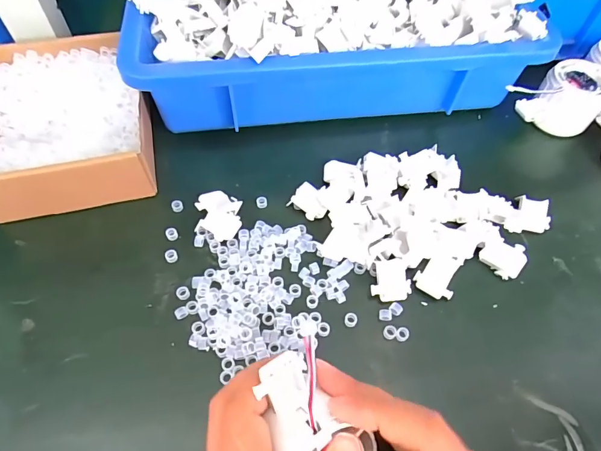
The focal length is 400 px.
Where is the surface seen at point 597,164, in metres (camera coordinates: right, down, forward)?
(0.285, -0.058, 0.384)

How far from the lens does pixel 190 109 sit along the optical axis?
1.154ft

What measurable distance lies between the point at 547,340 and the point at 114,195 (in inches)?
13.84

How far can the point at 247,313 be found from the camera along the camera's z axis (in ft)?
0.94

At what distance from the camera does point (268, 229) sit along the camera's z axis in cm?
32.7

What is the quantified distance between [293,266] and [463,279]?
0.425 ft

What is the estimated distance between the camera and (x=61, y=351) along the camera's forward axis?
0.902 feet

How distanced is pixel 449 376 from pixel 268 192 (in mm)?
202

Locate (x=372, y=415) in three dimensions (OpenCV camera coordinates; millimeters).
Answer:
(33, 87, 184)

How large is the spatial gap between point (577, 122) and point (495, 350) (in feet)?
0.81

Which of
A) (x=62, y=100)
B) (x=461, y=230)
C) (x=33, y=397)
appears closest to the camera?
(x=33, y=397)

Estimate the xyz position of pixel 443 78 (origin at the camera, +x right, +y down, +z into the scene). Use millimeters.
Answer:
(128, -132, 358)

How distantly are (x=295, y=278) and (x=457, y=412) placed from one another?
0.14 m

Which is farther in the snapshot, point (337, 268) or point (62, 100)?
point (62, 100)

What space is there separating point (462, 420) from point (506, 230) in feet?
0.49

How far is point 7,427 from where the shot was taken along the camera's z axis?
0.817ft

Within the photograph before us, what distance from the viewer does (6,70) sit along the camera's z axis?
1.221ft

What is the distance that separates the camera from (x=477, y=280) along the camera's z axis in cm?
30.7

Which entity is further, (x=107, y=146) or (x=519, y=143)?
(x=519, y=143)

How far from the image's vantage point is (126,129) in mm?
360

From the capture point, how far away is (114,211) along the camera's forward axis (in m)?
0.34

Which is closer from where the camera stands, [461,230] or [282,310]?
[282,310]

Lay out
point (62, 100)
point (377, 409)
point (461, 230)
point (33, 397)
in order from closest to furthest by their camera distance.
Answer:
point (377, 409)
point (33, 397)
point (461, 230)
point (62, 100)
